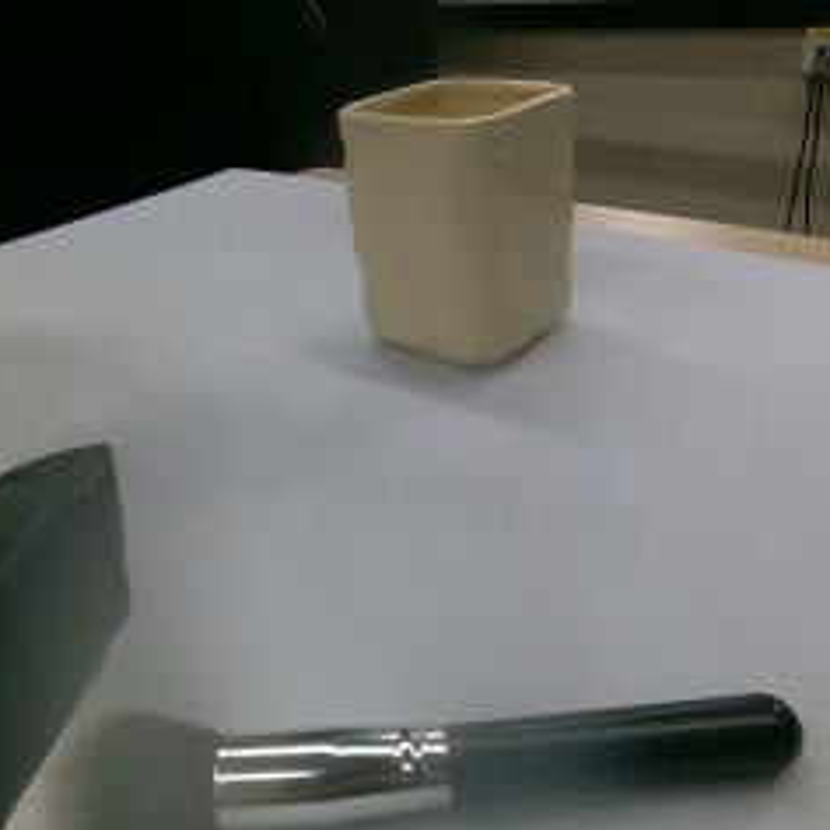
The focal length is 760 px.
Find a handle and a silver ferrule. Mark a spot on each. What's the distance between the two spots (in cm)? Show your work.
Handle: at (709, 740), depth ≈ 16.5 cm
Silver ferrule: at (295, 779), depth ≈ 16.5 cm
Offset across the image ≈ 9.0 cm
Depth offset = 16.5 - 16.5 = 0.0 cm
Straight-line distance = sqrt(offset across the image^2 + depth offset^2) = sqrt(9.0^2 + 0.0^2) = 9.0 cm
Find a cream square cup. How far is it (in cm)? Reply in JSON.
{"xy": [457, 141], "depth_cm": 28.3}
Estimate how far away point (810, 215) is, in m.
1.397
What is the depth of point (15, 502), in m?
0.074
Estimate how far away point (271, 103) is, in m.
1.111
